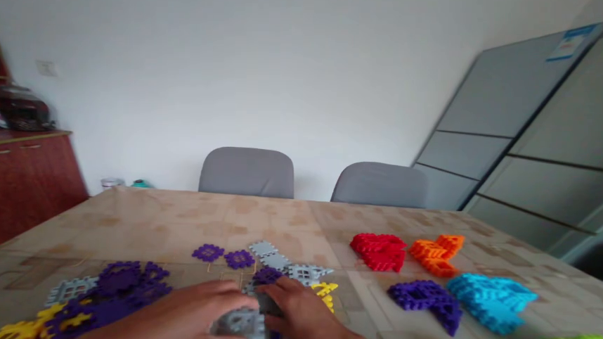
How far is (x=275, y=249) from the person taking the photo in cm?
45.5

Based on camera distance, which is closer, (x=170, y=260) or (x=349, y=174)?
(x=170, y=260)

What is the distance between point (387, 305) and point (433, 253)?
0.747 feet

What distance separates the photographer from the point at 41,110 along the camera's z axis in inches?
45.84

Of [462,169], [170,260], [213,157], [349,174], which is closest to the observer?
[170,260]

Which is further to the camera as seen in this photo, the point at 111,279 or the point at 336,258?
the point at 336,258

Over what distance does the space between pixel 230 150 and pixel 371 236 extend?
69.5cm

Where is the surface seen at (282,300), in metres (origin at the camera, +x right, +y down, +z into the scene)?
(-0.024, 0.227, 0.260)

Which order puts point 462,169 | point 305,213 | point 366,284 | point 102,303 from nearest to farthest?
point 102,303
point 366,284
point 305,213
point 462,169

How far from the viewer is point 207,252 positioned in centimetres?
40.3

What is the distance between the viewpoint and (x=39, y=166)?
1.121m

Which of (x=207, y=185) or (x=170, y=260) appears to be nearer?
(x=170, y=260)

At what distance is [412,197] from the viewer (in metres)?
1.062

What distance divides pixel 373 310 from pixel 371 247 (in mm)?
178

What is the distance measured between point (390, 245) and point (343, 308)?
23.7cm

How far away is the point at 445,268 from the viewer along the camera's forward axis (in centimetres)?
47.9

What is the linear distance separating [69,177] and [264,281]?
1797mm

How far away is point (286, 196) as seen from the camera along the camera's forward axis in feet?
3.291

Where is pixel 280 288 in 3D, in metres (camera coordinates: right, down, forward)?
(-0.030, 0.228, 0.289)

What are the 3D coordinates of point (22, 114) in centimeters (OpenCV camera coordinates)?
(-151.3, -40.8, 110.2)

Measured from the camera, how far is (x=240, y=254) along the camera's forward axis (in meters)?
0.416

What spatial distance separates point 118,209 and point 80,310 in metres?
0.371

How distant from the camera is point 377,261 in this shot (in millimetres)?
460
